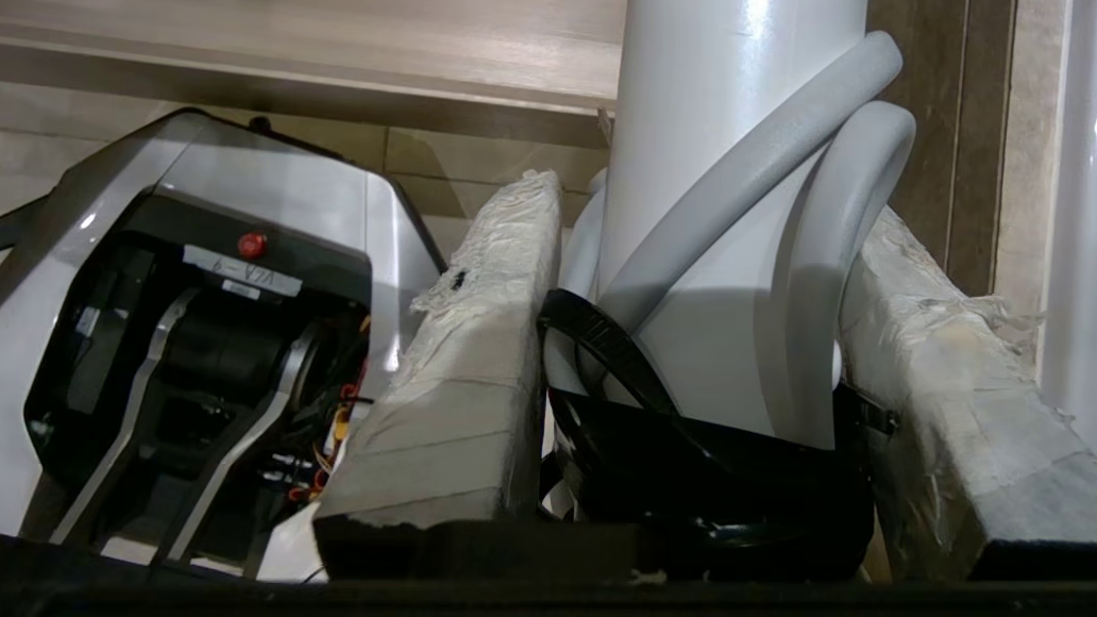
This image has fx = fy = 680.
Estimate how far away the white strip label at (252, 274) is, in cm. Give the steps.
Physical span ≈ 12.6 cm
Endpoints: (184, 254), (300, 289)
Span in pixels = √((300 − 184)² + (289 − 254)²) = 121 px
Depth = focal length × physical span ÷ span in pixels = 680 × 12.6 ÷ 121 = 70.8 cm
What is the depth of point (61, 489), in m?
0.705
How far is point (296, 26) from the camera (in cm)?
74.4
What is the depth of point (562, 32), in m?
0.788
